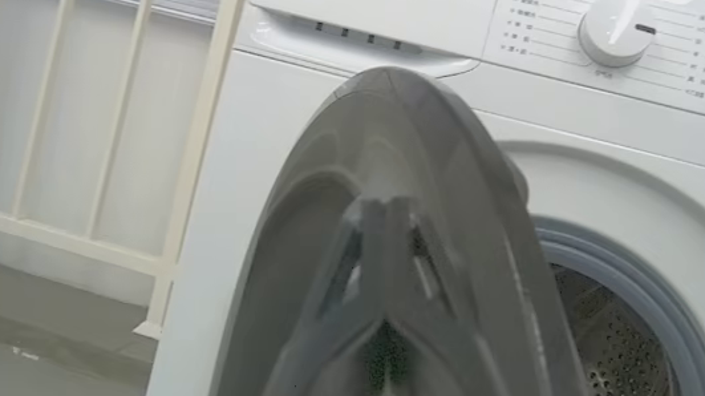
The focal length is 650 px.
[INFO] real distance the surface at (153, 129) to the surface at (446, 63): 40 in
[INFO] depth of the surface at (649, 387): 21 in
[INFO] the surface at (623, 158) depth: 19 in
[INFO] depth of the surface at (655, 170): 19 in
